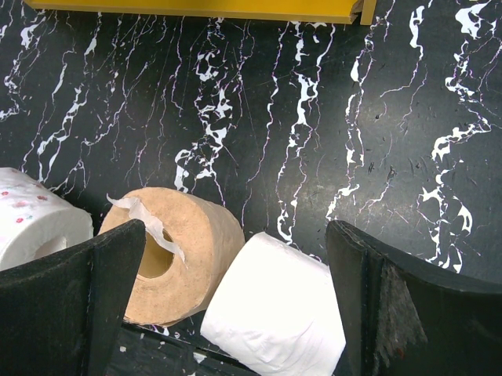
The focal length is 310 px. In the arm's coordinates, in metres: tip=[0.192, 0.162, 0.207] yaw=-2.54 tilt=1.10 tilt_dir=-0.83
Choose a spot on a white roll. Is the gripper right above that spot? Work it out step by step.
White roll: pixel (272, 315)
Where the gripper would land: (279, 238)
Gap right in the image ≈ 0.001 m
Gap up in the image ≈ -0.058 m
Image right, in the arm's axes = (cos(yaw), sin(yaw)) = (cos(-2.54), sin(-2.54)) = (-0.824, -0.566)
Image up, in the arm's axes = (-sin(yaw), cos(yaw)) = (0.566, -0.824)
Move = gap right × image right + gap up × image up = 0.001 × (-0.824, -0.566) + (-0.058) × (0.566, -0.824) = (-0.034, 0.047) m
Goal = tip + move = (0.192, 0.162) + (-0.034, 0.047) = (0.158, 0.209) m
Distance to move = √((-0.034)² + 0.047²) = 0.058 m
Lined up (within 0.02 m)? 0.058 ≥ 0.02, so no
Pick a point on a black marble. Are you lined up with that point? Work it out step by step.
Black marble: pixel (299, 125)
Where the gripper would land: (279, 238)
Gap right in the image ≈ 0.018 m
Gap up in the image ≈ 0.130 m
Image right, in the arm's axes = (cos(yaw), sin(yaw)) = (cos(-2.54), sin(-2.54)) = (-0.824, -0.566)
Image up, in the arm's axes = (-sin(yaw), cos(yaw)) = (0.566, -0.824)
Move = gap right × image right + gap up × image up = 0.018 × (-0.824, -0.566) + 0.130 × (0.566, -0.824) = (0.059, -0.117) m
Goal = tip + move = (0.192, 0.162) + (0.059, -0.117) = (0.251, 0.045) m
Distance to move = √(0.059² + (-0.117)²) = 0.131 m
Lined up (within 0.02 m)? 0.131 ≥ 0.02, so no
